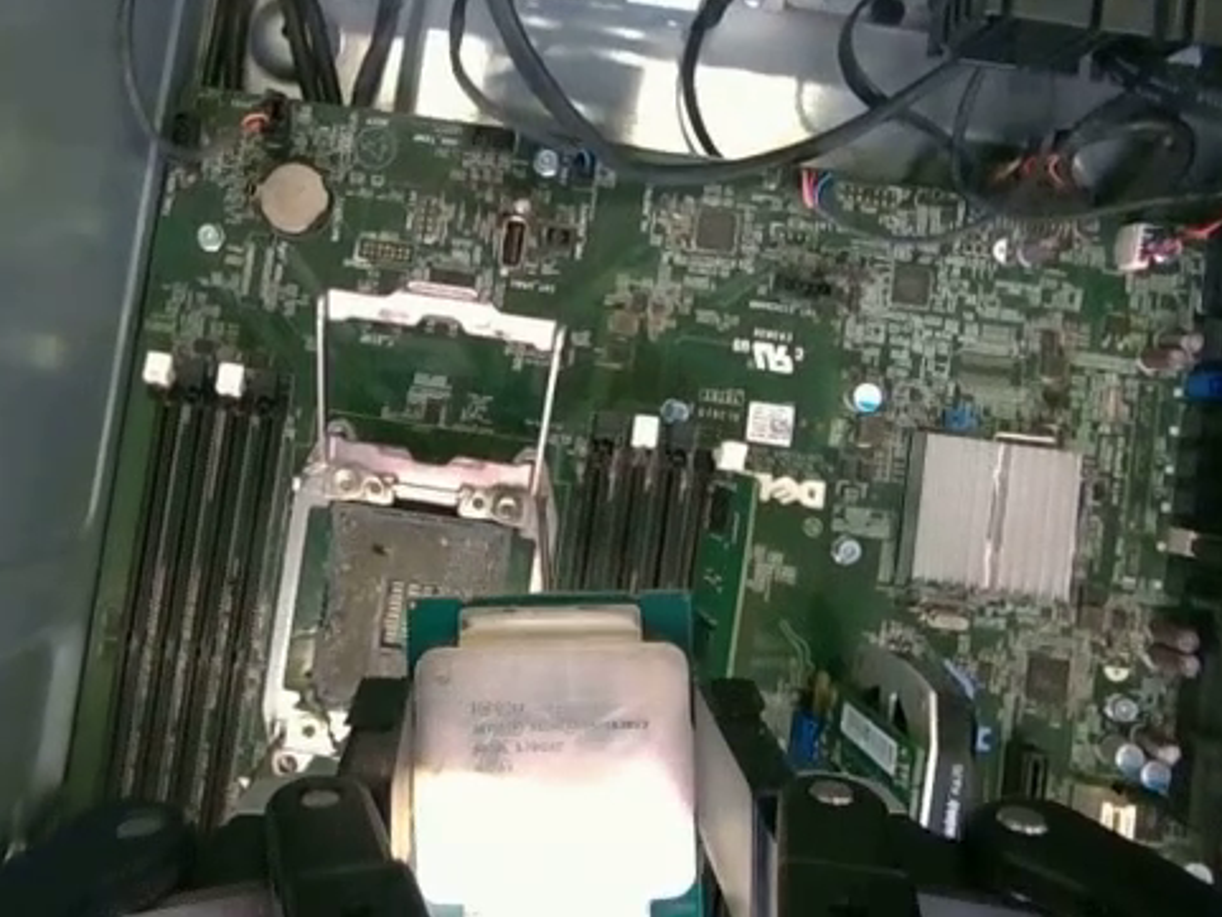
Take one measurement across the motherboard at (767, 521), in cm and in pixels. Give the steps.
Actual size ≈ 30.4 cm
Edge pixels: (119, 447), (1172, 568)
Size in the image = √((1172 - 119)² + (568 - 447)²) = 1060 px
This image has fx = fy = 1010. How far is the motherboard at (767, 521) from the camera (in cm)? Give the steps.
Depth = focal length × actual size / size in the image = 1010 × 30.4 / 1060 = 29.0 cm
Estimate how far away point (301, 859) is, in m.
0.097
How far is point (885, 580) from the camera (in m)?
0.287
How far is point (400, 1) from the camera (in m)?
0.315
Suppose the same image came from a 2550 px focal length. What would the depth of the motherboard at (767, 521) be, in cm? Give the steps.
Depth = focal length × actual size / size in the image = 2550 × 30.4 / 1060 = 73.1 cm
